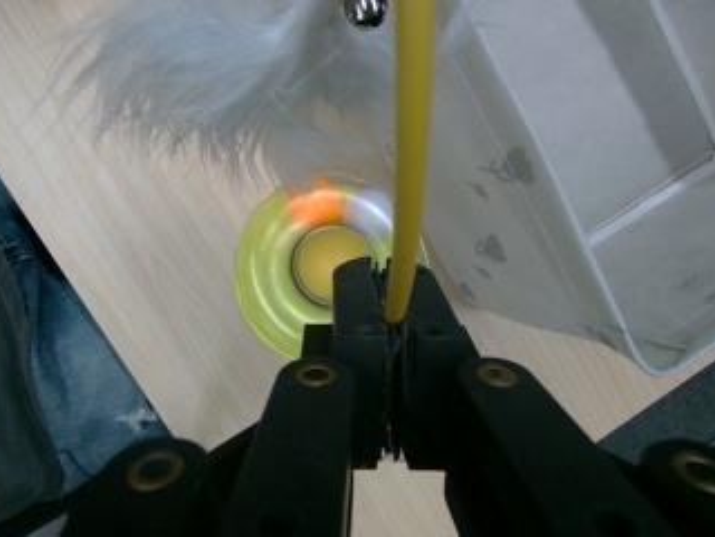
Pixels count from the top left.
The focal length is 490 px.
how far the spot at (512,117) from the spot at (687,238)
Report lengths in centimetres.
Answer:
21.0 cm
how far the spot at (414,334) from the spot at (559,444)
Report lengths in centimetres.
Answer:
3.0 cm
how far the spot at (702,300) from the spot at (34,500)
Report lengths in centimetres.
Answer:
54.7 cm
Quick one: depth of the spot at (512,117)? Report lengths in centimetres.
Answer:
21.6 cm
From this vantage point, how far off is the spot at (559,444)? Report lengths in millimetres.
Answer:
59 mm
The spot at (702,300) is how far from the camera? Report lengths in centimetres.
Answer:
26.8 cm
